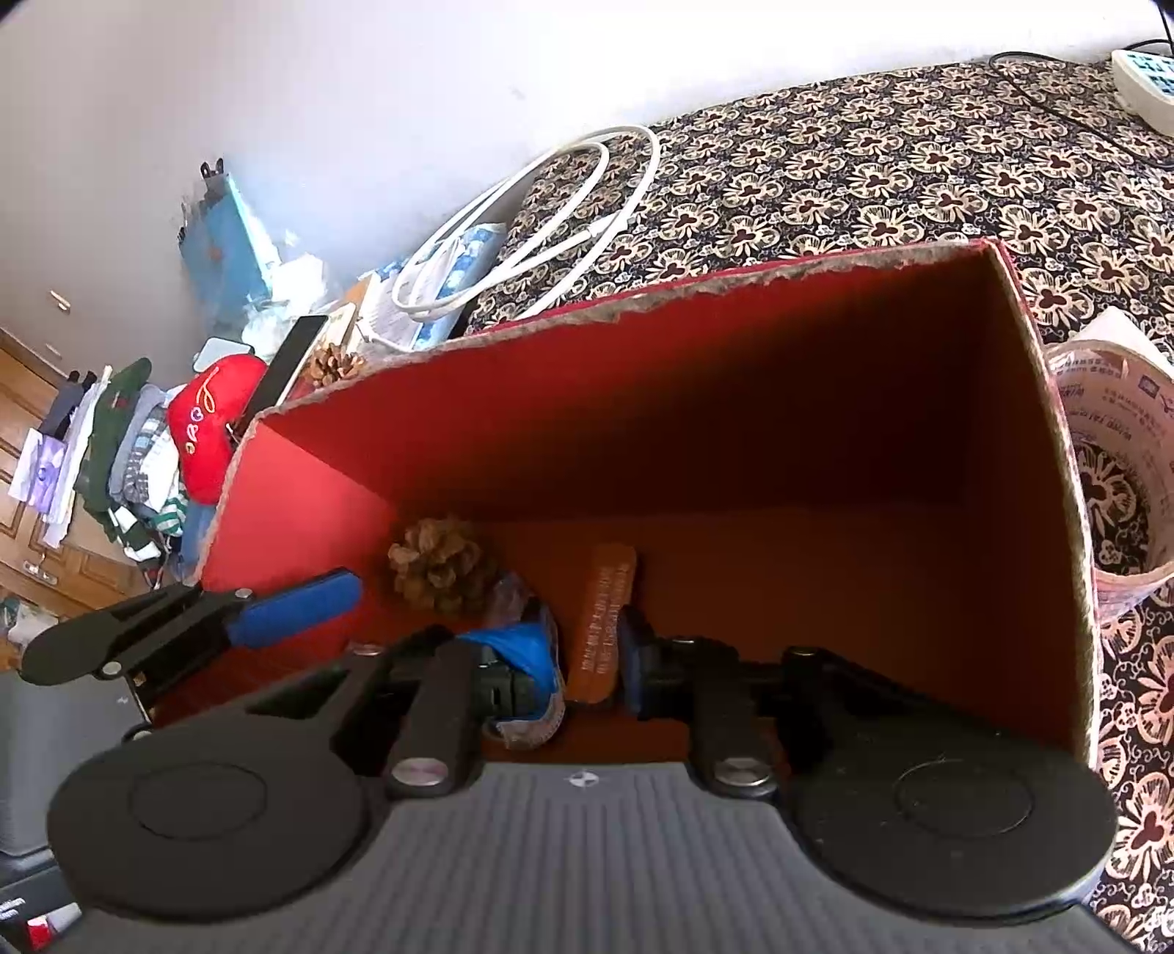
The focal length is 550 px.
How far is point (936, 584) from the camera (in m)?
0.17
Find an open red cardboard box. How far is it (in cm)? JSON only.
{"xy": [734, 404], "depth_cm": 15.0}
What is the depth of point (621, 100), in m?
0.42
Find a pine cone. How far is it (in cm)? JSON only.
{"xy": [439, 565], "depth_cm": 24.7}
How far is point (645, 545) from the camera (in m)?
0.23
